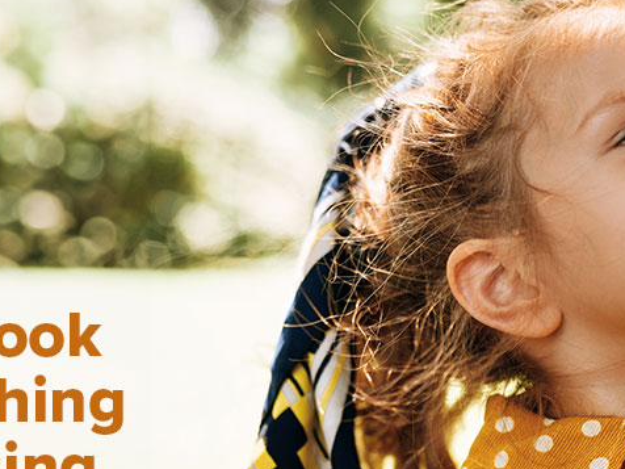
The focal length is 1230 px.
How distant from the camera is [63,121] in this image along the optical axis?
50.1 feet

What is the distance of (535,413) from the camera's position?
1.71 meters

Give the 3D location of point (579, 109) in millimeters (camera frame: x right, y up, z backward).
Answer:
(357, 166, -1642)

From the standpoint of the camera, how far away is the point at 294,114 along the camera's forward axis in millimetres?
16539

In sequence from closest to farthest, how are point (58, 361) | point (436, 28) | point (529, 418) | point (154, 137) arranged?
point (529, 418), point (436, 28), point (58, 361), point (154, 137)

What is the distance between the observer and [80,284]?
13239 millimetres

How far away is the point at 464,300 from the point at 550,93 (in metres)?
0.31

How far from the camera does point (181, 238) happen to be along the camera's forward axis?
14817 mm

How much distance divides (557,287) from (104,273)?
45.1 feet

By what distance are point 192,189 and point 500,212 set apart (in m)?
13.6

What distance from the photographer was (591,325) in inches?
65.3

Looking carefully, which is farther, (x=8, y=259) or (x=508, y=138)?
(x=8, y=259)

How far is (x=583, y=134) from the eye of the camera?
1.63 m

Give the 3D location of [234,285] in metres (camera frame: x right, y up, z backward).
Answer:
(-0.86, -0.57, -13.70)

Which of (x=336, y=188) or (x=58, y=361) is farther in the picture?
(x=58, y=361)

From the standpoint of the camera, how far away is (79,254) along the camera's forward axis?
15.8 meters

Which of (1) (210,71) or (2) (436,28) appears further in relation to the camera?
(1) (210,71)

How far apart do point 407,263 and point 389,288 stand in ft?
0.16

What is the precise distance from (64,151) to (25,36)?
158cm

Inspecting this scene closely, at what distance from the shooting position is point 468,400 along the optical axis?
184 cm

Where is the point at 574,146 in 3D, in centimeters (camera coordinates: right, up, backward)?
(35, 12, -163)

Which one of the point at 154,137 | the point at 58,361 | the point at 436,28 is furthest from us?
the point at 154,137

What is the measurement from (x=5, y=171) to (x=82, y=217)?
1069 millimetres
